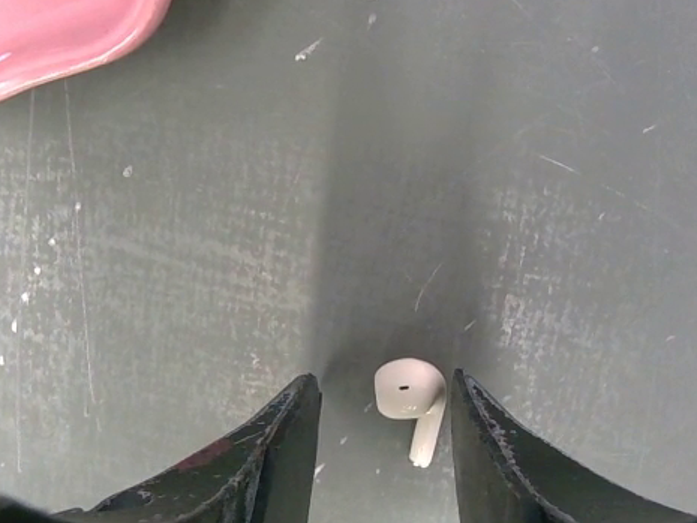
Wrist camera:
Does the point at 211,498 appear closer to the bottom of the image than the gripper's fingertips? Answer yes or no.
Yes
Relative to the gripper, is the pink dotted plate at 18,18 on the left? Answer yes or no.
Yes
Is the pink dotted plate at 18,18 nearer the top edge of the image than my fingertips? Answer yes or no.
Yes
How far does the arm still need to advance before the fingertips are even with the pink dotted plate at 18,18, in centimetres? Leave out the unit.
4.8
